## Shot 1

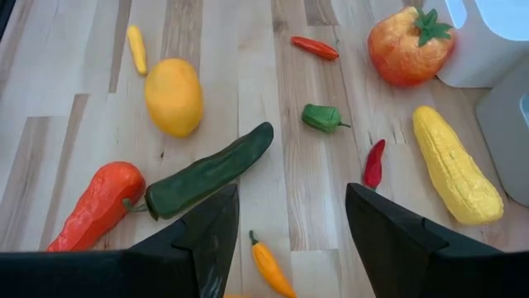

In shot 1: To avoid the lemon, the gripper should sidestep right.
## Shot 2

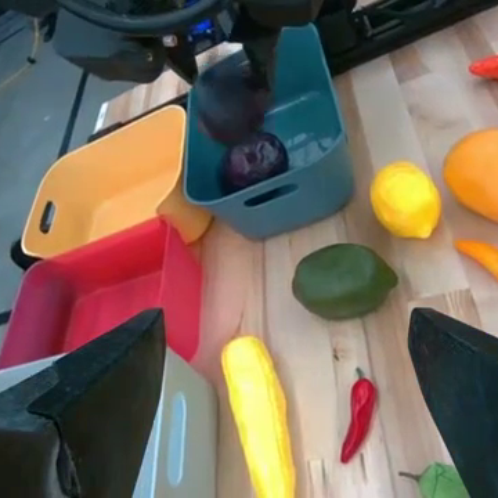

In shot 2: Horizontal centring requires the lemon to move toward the left.
